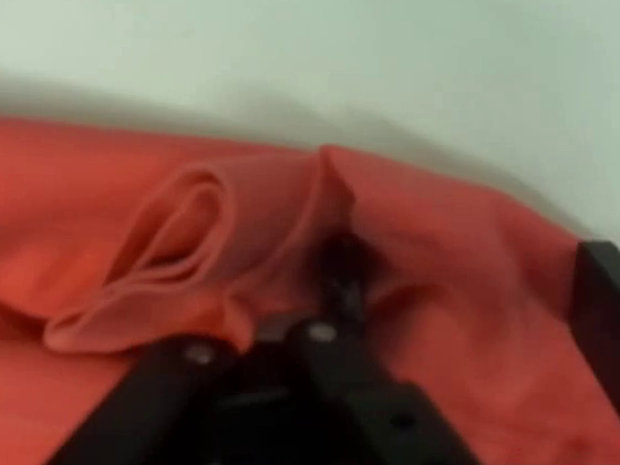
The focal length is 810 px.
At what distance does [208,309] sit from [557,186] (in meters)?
0.082

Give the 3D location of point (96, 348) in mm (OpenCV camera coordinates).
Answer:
(-43, 23, 164)

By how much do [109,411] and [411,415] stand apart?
0.129 feet

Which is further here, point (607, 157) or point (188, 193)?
point (607, 157)

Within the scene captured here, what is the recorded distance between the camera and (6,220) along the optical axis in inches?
6.19

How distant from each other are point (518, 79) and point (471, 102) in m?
0.012

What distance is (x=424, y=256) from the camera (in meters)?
0.164

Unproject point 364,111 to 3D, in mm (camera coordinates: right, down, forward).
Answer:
(12, -26, 173)

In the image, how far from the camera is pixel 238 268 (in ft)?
0.520

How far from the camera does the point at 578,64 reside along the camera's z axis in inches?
6.97

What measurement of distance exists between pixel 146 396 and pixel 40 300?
0.064 m

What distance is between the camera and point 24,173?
15.4cm

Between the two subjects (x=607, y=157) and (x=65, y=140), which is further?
(x=607, y=157)

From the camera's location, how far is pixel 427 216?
16.1 cm

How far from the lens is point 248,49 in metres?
0.168

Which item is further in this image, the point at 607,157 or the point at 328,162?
the point at 607,157

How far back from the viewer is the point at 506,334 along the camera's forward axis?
0.171 meters

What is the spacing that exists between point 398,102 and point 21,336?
93 mm

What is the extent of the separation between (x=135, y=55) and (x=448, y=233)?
73mm

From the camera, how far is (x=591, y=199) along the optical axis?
0.597ft

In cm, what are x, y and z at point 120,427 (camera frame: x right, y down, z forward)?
(-2.4, 2.4, 10.4)
